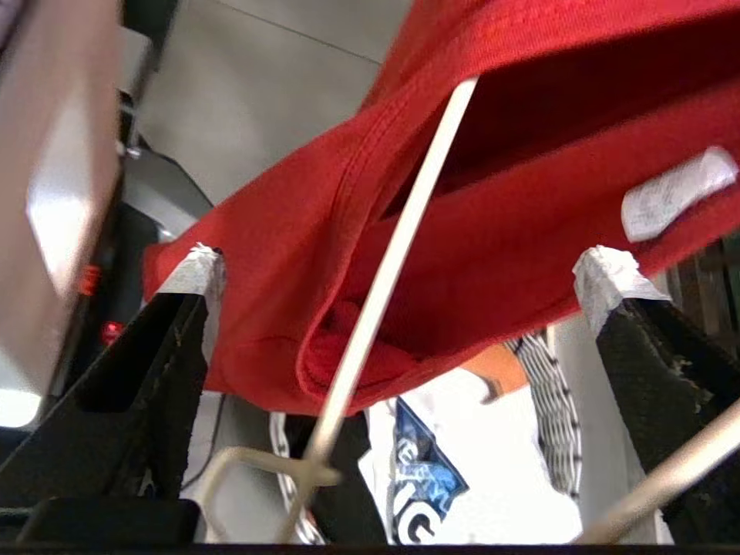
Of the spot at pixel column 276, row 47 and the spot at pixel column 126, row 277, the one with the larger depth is the spot at pixel column 276, row 47.
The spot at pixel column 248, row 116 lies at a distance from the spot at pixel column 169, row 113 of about 13.8 cm.
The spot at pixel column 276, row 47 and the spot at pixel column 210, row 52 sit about 13.5 cm from each other.
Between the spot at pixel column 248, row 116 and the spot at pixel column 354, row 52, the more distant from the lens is the spot at pixel column 354, row 52.
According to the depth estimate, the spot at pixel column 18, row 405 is 27.7 cm from the camera.
